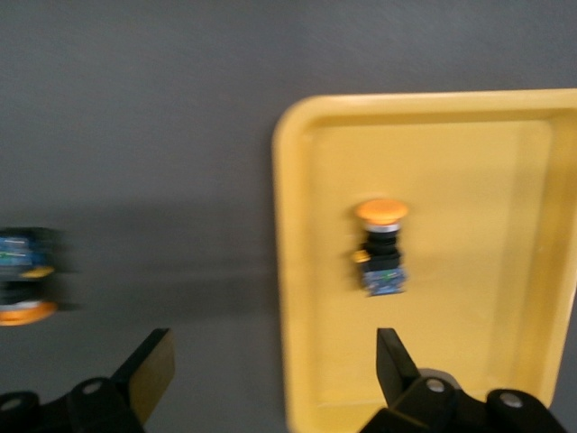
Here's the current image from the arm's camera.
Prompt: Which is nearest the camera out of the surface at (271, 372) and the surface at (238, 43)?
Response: It looks like the surface at (238, 43) is nearer.

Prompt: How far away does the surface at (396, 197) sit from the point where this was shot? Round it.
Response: Close to 31 cm.

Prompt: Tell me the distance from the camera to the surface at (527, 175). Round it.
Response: It's roughly 31 cm from the lens.

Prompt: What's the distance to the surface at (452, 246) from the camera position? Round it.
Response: The surface at (452, 246) sits about 32 cm away.

